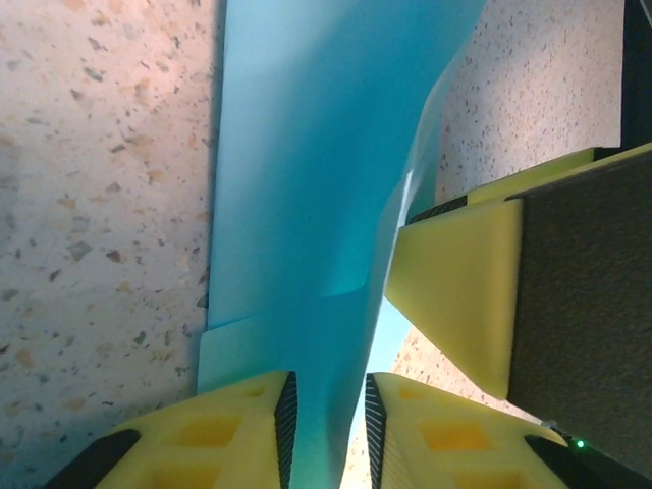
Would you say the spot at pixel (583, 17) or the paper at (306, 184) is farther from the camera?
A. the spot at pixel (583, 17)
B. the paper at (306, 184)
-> A
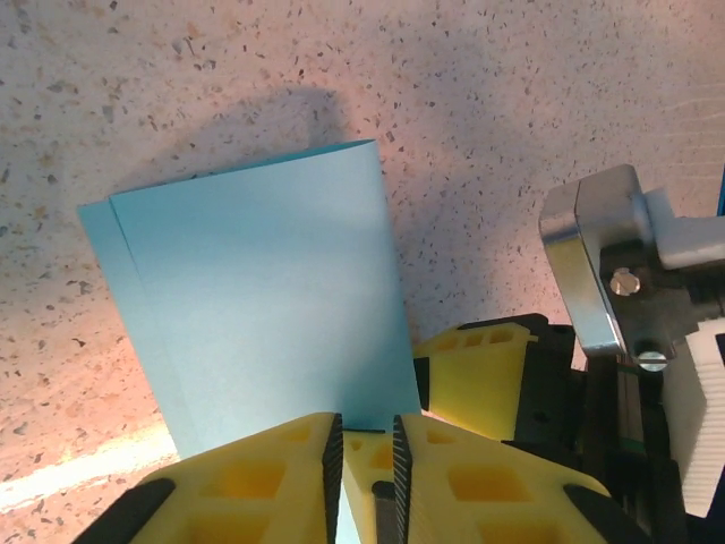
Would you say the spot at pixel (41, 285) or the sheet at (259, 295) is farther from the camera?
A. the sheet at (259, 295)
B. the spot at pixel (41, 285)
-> A
